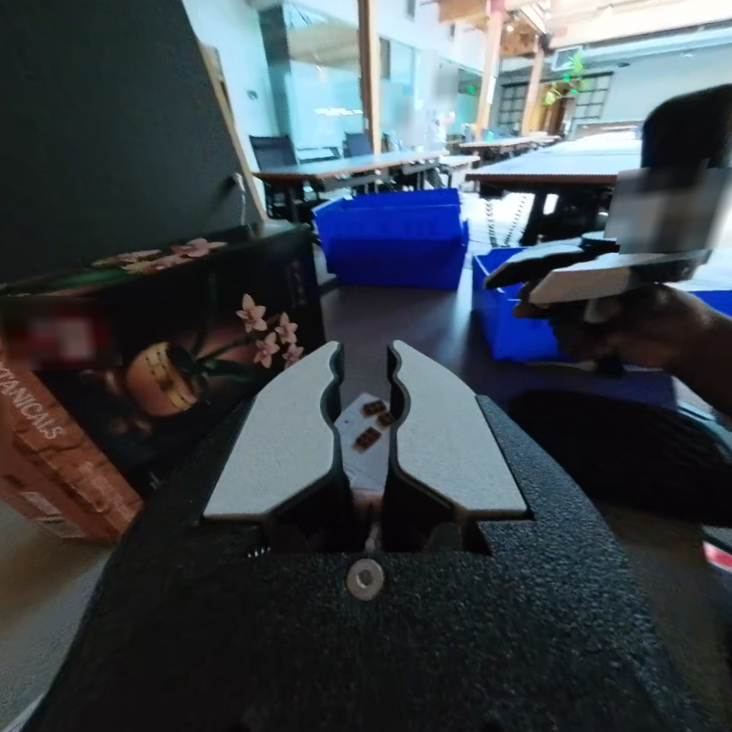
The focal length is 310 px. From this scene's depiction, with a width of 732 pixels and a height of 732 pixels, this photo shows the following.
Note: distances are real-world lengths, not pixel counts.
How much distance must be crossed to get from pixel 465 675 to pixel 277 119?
21.250 feet

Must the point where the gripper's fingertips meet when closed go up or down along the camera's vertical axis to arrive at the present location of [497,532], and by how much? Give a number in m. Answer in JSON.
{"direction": "down", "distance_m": 0.041}

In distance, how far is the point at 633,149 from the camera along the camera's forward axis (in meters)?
2.115

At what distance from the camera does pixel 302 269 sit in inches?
12.61

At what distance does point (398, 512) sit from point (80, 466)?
0.243 m

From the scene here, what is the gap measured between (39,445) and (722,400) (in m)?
0.486

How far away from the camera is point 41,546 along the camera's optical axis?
252mm

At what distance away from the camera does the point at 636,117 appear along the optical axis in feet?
16.286

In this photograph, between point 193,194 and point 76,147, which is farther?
point 193,194

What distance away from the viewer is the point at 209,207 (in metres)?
0.344

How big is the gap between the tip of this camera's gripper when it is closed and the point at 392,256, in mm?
525

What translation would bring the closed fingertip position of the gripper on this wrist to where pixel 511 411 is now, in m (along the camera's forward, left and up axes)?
(0.195, -0.160, -0.059)

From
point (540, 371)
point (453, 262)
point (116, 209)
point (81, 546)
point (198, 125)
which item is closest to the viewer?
point (81, 546)

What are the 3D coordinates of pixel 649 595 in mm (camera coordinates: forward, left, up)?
(206, -190, -154)

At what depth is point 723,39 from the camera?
4.211 meters

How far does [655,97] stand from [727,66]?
0.732 metres

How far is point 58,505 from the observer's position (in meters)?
0.218

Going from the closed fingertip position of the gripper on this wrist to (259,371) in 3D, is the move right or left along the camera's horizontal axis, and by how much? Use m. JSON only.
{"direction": "left", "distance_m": 0.109}

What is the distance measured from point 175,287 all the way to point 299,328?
0.447 feet

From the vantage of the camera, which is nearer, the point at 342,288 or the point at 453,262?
the point at 453,262

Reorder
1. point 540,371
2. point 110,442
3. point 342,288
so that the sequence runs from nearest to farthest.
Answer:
point 110,442, point 540,371, point 342,288

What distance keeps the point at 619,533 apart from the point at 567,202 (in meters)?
2.201

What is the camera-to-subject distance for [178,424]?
10.17 inches

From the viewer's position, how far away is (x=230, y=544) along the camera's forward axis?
5.8 centimetres

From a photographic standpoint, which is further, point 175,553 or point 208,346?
point 208,346

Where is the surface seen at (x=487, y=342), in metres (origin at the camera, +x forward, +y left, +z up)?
(0.455, -0.179, 0.035)

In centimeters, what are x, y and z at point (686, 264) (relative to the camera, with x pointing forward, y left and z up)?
(18.0, -18.8, 5.9)
